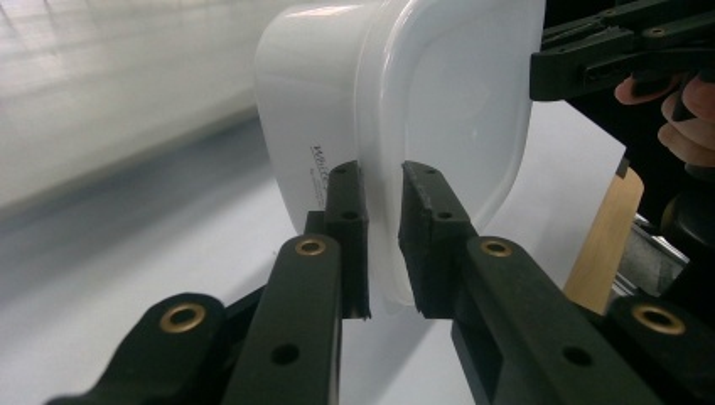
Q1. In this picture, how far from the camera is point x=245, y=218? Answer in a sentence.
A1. It's roughly 8.8 inches from the lens.

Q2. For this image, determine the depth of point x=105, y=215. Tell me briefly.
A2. 7.8 inches.

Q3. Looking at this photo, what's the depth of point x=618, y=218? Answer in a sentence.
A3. It's about 14.4 inches away.

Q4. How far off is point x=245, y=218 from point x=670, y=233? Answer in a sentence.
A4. The distance is about 15.1 inches.

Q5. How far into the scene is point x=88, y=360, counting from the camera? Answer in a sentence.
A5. Its depth is about 6.3 inches.

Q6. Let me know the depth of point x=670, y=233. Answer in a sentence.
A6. It's 13.5 inches away.

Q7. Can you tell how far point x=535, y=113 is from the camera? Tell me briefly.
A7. 16.4 inches from the camera.

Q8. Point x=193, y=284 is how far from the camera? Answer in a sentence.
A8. It's roughly 7.6 inches from the lens.

